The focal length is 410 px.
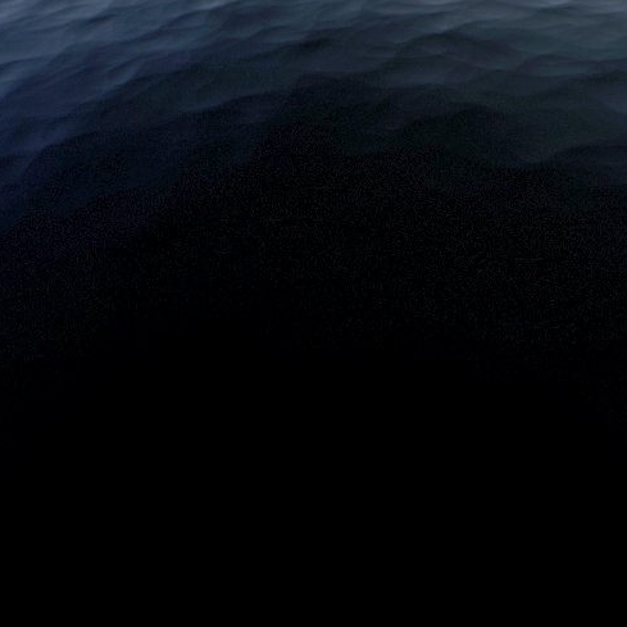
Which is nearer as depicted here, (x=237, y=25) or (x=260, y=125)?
(x=260, y=125)

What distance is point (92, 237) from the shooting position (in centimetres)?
2083

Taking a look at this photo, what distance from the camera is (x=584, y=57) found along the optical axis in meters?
24.9

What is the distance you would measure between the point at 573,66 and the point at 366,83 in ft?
45.0

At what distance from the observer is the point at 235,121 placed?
24886mm

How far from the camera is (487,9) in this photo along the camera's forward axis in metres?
29.6

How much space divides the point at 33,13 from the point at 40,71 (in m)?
12.1

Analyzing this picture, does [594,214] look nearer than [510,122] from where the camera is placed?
Yes

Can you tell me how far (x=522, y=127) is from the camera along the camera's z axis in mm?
21802

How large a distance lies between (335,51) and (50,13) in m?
27.7

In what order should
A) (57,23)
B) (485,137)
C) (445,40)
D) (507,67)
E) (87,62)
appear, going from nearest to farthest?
1. (485,137)
2. (507,67)
3. (445,40)
4. (87,62)
5. (57,23)

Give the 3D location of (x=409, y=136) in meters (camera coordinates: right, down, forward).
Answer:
(5.59, -10.14, 22.38)

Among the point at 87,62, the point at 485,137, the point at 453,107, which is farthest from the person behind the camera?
the point at 87,62

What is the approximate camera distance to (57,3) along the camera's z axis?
124 ft

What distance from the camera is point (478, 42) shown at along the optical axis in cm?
2706

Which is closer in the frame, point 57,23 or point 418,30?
point 418,30

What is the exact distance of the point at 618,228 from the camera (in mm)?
17437

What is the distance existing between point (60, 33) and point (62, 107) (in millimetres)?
12247

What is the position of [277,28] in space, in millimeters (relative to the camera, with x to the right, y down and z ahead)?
(-2750, -22619, 31064)

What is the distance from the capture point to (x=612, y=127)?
2097 cm

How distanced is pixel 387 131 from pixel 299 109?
600 cm

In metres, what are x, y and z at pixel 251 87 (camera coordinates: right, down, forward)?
(-4.04, -15.19, 26.76)

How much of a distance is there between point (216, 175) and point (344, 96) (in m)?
10.0
